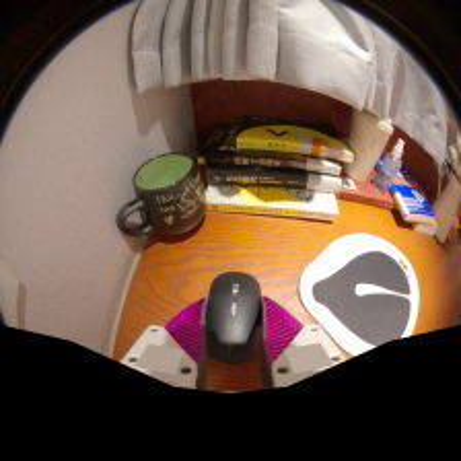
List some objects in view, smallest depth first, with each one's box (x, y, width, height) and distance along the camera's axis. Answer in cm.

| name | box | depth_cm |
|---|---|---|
| dark green mug | [117, 152, 89, 85] | 18.8 |
| book | [237, 117, 117, 46] | 25.6 |
| book | [206, 185, 134, 37] | 26.1 |
| book | [206, 165, 136, 28] | 27.2 |
| book | [338, 169, 59, 41] | 28.2 |
| book | [196, 123, 146, 52] | 28.2 |

